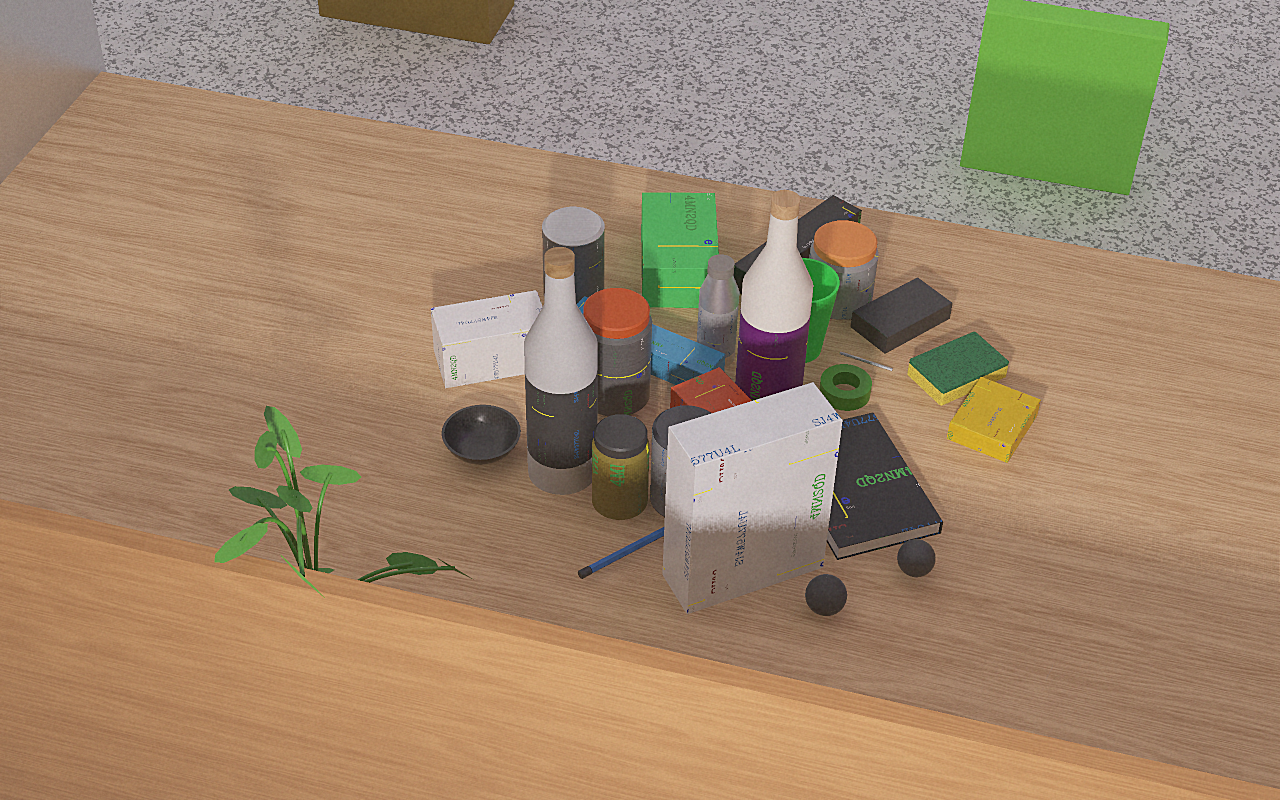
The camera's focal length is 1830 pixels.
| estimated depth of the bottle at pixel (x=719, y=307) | 2.1 m |
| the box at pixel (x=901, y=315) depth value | 2.2 m |
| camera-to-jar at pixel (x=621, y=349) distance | 2.0 m |
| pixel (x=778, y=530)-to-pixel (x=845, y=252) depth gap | 0.3 m |
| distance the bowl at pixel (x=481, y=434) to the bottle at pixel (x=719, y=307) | 0.3 m |
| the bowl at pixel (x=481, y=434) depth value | 2.0 m |
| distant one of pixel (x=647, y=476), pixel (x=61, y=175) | pixel (x=61, y=175) |
